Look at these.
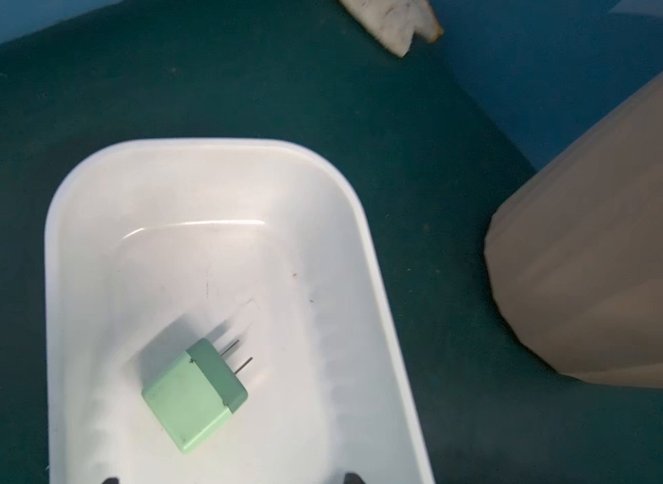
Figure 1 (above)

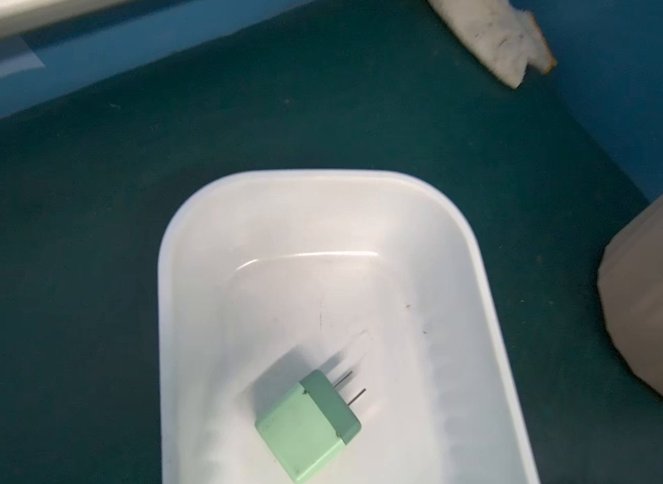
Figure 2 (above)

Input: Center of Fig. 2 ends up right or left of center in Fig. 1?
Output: left
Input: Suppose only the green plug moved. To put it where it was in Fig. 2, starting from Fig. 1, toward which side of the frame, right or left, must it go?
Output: right
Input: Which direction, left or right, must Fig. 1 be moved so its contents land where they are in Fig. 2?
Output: right
